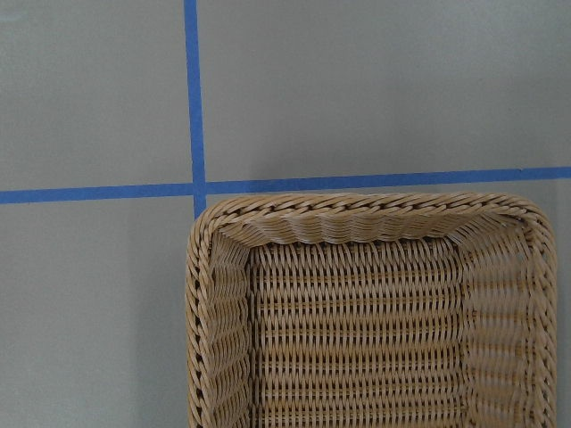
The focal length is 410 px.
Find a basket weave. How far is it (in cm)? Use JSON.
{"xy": [342, 309], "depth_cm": 32.3}
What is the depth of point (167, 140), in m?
0.33
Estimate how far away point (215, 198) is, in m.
0.34
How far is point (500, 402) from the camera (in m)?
0.30
